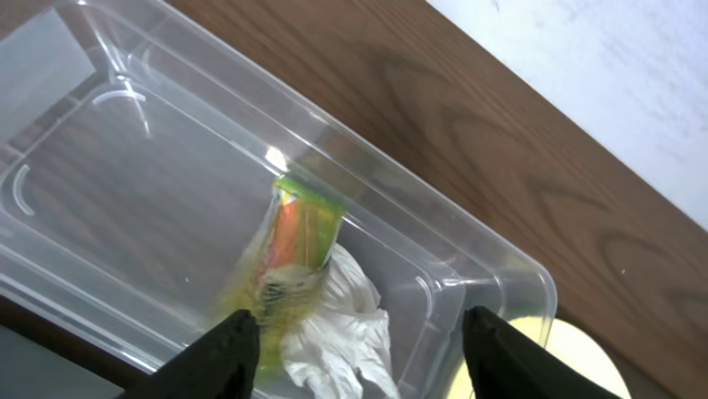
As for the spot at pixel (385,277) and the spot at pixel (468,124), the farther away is the spot at pixel (468,124).
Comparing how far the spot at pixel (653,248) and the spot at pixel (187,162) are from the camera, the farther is the spot at pixel (653,248).
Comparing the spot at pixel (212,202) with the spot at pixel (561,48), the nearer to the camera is the spot at pixel (212,202).
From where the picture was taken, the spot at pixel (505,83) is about 14in away.
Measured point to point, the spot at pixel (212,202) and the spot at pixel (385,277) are 5in apart.
